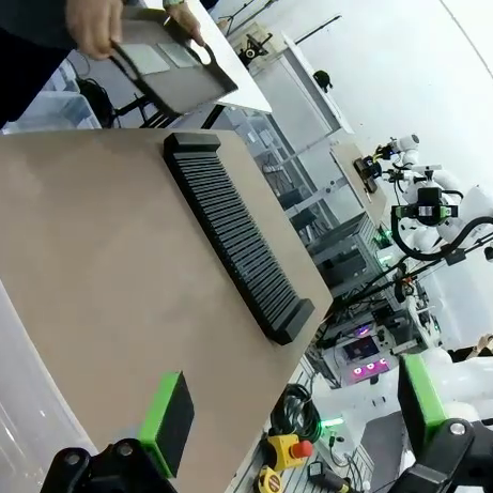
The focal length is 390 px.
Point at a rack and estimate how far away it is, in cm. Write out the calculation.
Position in the image: (236, 235)
Endpoints: (181, 132), (297, 336)
Size in the image = √((297 - 181)² + (336 - 132)²) = 235 px
Real size ≈ 48.5 cm
Distance from the camera = focal length × real size / size in the image = 390 × 48.5 / 235 = 80.5 cm
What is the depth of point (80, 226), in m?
0.492
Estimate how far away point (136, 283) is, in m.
0.541
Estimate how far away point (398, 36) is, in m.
2.708
